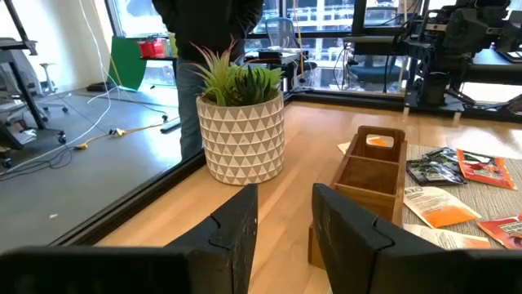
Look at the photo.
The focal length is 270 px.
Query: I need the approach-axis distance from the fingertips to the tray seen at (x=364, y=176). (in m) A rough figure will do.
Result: 0.22
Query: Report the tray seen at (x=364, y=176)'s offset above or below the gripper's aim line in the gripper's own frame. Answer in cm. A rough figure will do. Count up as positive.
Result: -10
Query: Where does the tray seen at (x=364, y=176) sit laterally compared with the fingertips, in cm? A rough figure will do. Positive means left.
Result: -12
